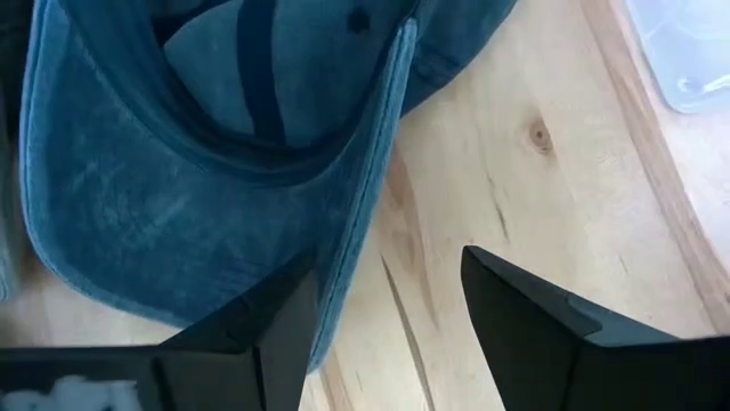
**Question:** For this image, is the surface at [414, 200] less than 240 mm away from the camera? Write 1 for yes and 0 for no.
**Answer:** 1

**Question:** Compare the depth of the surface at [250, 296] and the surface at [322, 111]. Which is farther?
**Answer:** That would be the surface at [322, 111].

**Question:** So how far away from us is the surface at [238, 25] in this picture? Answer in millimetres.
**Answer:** Its depth is about 172 mm.

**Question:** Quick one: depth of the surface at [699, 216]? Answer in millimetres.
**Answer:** Depth: 156 mm.

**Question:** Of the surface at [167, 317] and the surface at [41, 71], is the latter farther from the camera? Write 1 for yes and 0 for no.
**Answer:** 0

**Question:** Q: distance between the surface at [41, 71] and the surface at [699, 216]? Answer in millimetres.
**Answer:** I'd say 267 mm.

